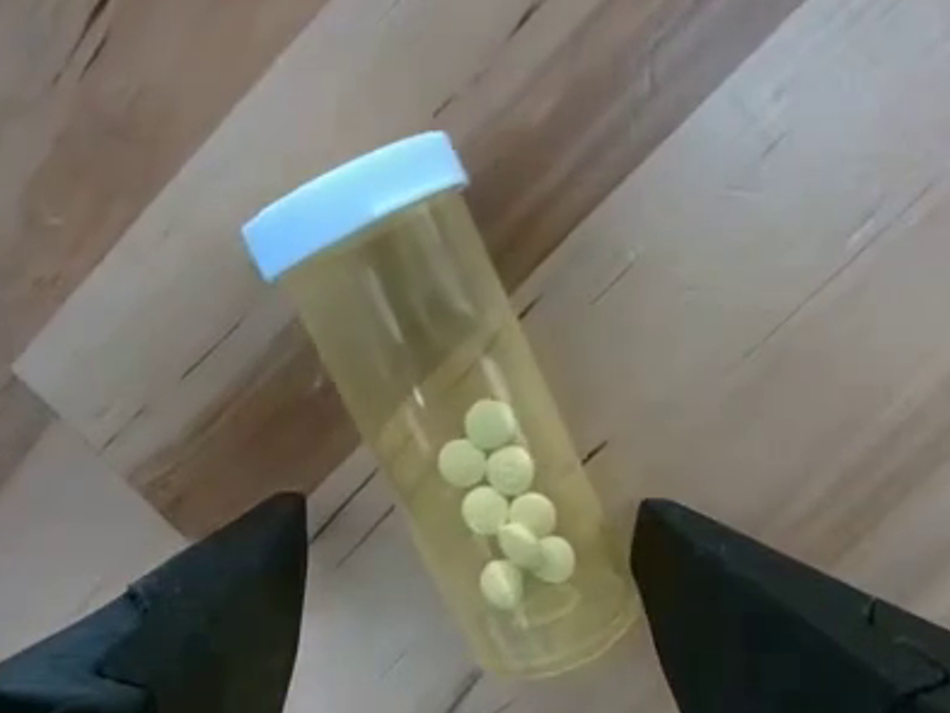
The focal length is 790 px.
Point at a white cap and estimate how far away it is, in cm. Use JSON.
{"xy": [409, 170], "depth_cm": 9.1}
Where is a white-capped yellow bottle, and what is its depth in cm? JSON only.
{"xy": [368, 245], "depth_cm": 9.4}
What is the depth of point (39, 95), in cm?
10.8
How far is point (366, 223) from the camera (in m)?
0.091
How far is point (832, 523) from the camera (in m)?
0.107
